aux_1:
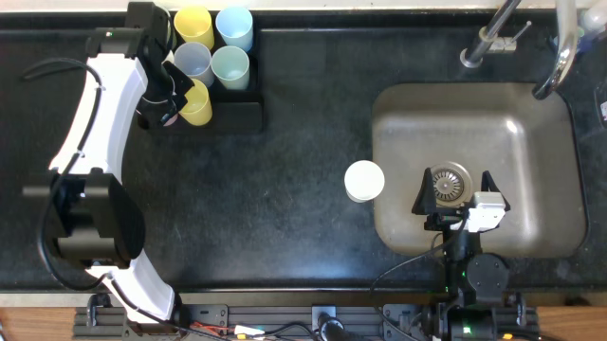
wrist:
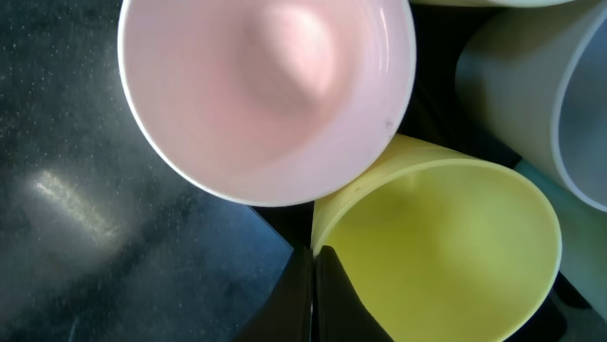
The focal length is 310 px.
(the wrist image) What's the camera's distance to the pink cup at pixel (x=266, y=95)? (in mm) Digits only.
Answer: 153
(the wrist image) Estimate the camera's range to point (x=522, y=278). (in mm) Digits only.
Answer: 113
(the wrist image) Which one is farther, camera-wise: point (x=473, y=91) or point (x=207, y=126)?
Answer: point (x=473, y=91)
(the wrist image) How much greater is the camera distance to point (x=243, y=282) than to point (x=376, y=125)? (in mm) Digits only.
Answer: 122
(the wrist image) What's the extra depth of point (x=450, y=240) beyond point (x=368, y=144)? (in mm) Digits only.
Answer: 48
